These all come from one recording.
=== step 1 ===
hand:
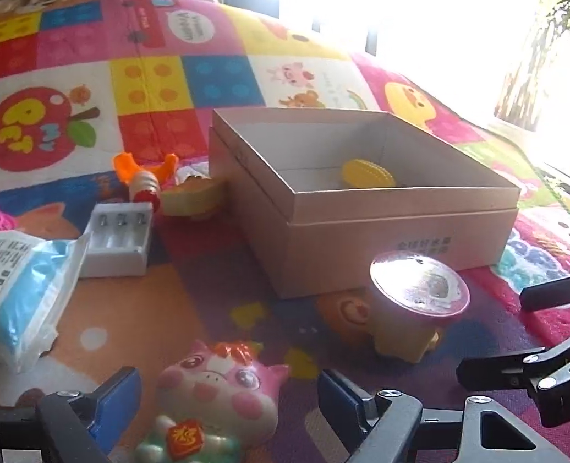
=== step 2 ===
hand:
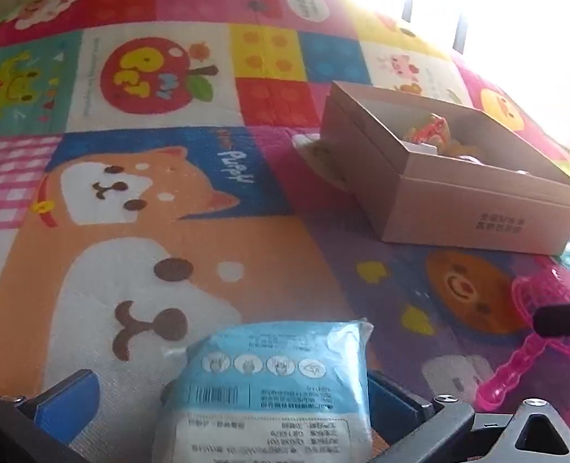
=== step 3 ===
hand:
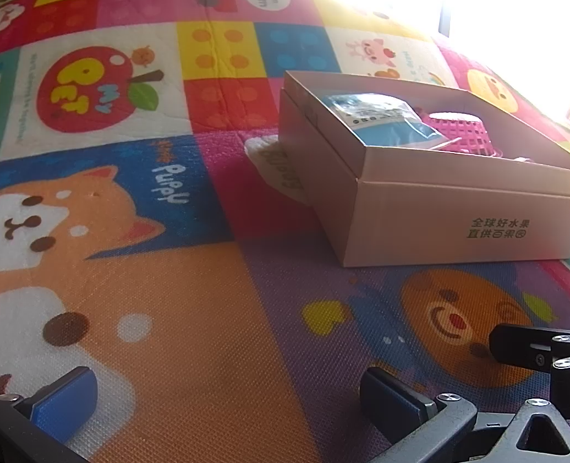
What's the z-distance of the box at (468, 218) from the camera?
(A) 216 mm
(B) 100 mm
A
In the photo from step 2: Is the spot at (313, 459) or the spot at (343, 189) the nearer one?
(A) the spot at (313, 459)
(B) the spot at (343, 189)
A
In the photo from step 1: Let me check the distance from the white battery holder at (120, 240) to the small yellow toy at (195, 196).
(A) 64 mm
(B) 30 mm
A
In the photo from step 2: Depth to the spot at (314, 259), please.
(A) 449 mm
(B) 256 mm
B
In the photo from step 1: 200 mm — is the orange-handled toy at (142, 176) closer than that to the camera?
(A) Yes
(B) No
B
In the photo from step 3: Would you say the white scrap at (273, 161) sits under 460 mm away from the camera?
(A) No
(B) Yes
B
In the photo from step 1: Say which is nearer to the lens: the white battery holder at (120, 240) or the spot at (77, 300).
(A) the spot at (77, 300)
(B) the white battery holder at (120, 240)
A
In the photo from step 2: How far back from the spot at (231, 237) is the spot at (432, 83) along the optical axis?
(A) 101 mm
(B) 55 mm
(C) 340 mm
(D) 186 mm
C
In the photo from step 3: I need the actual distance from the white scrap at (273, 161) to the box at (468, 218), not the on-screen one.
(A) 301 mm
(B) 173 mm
B
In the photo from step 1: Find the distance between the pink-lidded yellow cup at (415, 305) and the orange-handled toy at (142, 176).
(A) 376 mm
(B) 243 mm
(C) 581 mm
B
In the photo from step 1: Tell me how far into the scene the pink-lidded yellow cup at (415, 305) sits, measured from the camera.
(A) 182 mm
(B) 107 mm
A
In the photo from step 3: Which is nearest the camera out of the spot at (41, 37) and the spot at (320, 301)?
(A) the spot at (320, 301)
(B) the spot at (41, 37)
A
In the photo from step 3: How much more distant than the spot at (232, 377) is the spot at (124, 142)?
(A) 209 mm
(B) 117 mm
A
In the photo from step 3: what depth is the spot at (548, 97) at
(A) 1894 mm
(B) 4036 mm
A
